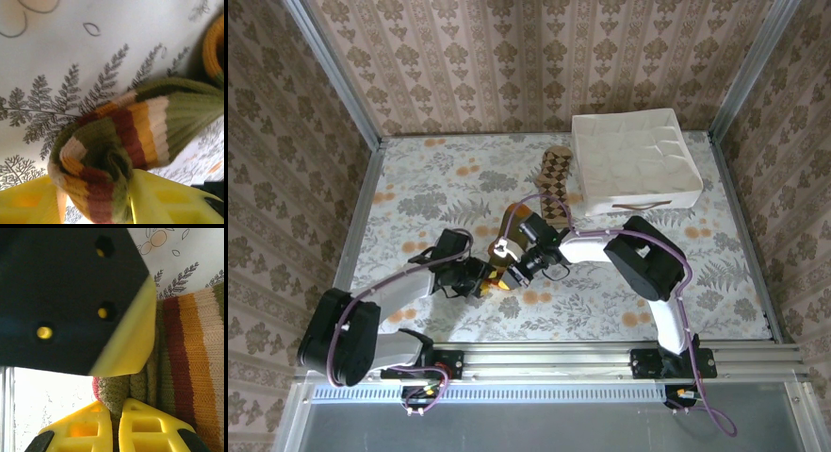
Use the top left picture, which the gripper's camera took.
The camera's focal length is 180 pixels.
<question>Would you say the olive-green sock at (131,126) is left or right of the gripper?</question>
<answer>right</answer>
